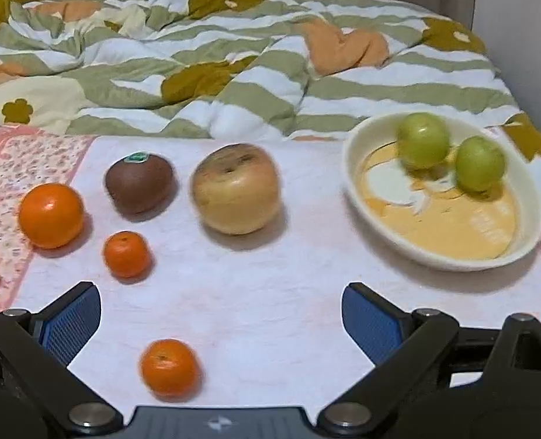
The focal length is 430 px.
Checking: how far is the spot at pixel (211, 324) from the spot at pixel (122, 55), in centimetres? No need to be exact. 80 cm or so.
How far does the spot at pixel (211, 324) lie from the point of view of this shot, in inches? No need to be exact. The spot at pixel (211, 324) sits about 12 in away.
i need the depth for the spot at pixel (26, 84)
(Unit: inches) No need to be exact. The camera is 30 in from the spot at pixel (26, 84).
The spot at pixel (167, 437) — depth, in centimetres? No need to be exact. The camera is 5 cm from the spot at pixel (167, 437).
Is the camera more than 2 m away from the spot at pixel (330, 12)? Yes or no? No
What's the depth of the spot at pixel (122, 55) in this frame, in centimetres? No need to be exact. It's 90 cm away.
